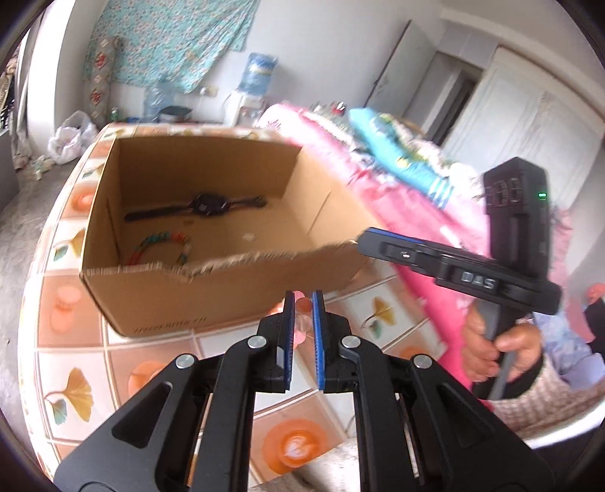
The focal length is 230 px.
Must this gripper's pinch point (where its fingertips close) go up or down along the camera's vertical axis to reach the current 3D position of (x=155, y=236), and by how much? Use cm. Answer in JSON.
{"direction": "up", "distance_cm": 4.0}

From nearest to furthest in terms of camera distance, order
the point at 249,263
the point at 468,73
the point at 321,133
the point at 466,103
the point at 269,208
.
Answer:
the point at 249,263
the point at 269,208
the point at 321,133
the point at 468,73
the point at 466,103

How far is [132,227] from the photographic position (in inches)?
10.14

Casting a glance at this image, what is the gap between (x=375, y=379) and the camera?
2.37 inches

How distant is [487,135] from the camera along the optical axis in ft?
6.092

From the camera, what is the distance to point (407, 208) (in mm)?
588

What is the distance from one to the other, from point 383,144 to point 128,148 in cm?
80.9

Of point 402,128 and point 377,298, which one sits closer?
point 377,298

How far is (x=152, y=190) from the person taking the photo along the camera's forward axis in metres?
0.291

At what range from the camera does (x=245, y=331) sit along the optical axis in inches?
9.20

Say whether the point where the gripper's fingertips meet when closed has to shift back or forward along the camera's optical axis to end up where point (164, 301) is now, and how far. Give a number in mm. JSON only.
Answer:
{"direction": "forward", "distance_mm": 21}

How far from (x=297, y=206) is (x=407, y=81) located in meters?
3.085

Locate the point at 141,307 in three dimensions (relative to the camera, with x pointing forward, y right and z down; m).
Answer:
(0.142, -0.125, 0.051)

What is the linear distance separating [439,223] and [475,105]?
262.9 centimetres

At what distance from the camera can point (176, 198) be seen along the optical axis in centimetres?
32.5

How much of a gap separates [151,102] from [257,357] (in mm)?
2052

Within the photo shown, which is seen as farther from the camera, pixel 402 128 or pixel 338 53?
pixel 338 53

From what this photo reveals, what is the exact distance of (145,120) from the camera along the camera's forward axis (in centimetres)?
139.8

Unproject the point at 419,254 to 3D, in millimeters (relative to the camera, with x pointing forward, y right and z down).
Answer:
(147, 80, 9)

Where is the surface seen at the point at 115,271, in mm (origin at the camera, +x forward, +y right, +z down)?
(107, -115, 19)

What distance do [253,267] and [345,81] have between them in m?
2.646

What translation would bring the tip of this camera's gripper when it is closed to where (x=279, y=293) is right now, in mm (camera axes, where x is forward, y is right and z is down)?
(107, -25, 21)

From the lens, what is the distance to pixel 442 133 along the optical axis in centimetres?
318.5

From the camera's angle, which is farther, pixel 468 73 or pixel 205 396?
pixel 468 73

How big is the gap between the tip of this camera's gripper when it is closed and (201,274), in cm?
7.4

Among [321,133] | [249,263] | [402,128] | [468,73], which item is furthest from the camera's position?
[468,73]

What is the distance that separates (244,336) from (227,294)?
0.070m
